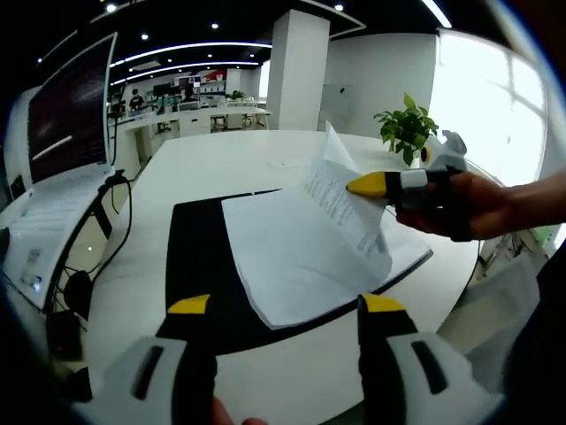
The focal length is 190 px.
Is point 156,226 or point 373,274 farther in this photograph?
point 156,226

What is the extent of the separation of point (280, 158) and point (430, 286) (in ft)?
1.928

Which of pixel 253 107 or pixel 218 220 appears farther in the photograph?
pixel 253 107

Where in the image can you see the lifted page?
[340, 199]

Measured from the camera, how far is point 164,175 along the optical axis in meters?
0.485

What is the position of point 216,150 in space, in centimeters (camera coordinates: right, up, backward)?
(-27.5, 24.6, -68.2)

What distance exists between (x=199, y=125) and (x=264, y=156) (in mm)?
1806

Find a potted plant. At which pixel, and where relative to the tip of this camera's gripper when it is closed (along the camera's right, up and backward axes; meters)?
[409, 133], offset (0.611, 0.452, -0.599)

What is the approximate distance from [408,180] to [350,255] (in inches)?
6.23

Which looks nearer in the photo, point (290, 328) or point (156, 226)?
point (290, 328)

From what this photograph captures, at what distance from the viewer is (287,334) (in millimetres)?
187

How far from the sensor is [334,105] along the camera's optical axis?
3044mm

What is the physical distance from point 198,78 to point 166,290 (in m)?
5.349

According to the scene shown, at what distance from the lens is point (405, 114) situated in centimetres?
72.3

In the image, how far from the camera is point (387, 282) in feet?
0.810

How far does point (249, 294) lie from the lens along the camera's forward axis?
8.82 inches

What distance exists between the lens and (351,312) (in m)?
0.213

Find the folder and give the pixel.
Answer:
(199, 257)

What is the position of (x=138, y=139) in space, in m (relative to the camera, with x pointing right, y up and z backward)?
(-2.391, 1.194, -2.168)

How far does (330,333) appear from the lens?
7.45 inches
